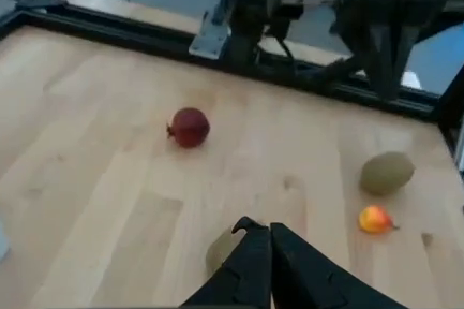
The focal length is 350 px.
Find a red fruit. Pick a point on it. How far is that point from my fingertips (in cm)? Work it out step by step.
Where the fingertips would meet: pixel (266, 234), depth ≈ 11.0 cm
Red fruit: pixel (190, 128), depth ≈ 42.2 cm
Ahead = object depth − fingertip depth = 42.2 − 11.0 = 31.2 cm
Right of the fingertips ≈ -6.3 cm
Down from the fingertips ≈ -7.5 cm
Straight-line distance = √(ahead² + right² + down²) = √(31.2² + (-6.3)² + (-7.5)²) = 32.7 cm
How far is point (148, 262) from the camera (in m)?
0.326
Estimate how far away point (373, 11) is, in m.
0.261
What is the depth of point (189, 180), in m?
0.404
